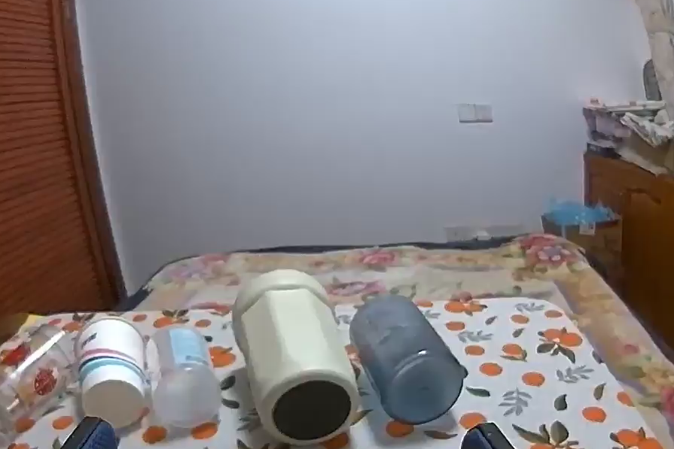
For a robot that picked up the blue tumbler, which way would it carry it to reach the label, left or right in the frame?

Left

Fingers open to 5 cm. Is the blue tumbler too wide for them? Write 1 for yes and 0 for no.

1

